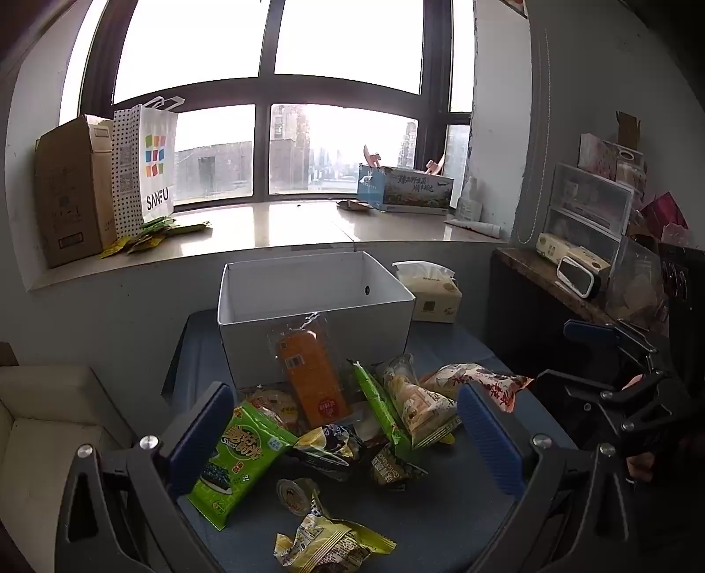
Query: Give me the depth of the orange packet at pixel (313, 378).
Result: Depth: 33.2 cm.
Query: What's the spatial distance between the orange packet at pixel (313, 378) and the white box at pixel (374, 328)?
Result: Best guess: 12.9 cm.
Query: Is the green seaweed packet at pixel (235, 462) set back farther from the camera than the white box at pixel (374, 328)?
Result: no
Query: Estimate the true distance between the point at (263, 432) and the green seaweed packet at pixel (235, 462).
Result: approx 5.1 cm
